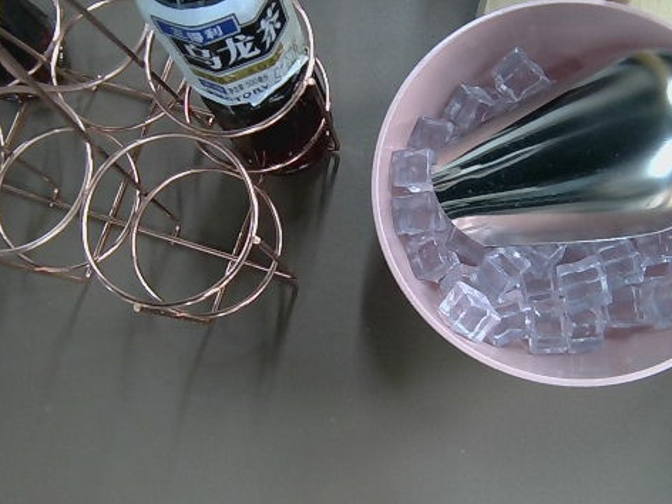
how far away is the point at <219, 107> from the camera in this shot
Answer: approximately 33.4 centimetres
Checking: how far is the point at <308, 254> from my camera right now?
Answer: approximately 42.7 centimetres
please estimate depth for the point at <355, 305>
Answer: approximately 41.8 centimetres
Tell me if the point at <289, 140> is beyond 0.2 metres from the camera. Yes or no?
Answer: yes
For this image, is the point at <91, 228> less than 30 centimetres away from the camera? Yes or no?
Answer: no
